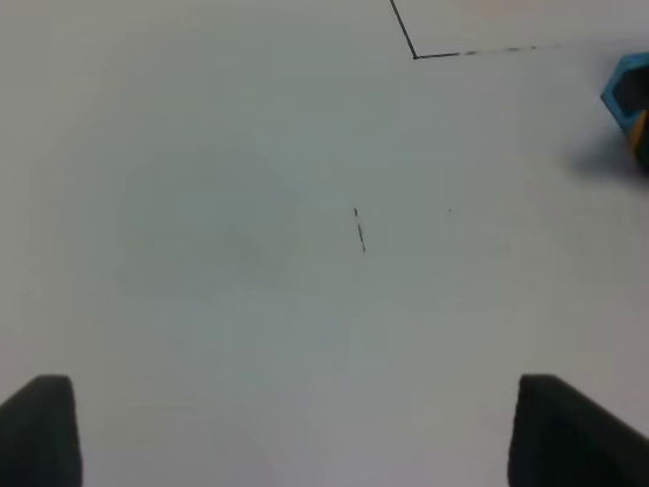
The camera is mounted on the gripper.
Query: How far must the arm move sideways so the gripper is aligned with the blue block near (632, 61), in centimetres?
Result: Best guess: 23.3 cm to the right.
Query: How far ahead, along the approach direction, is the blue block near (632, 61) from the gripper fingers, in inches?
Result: The blue block near (632, 61) is 15.0 in ahead.
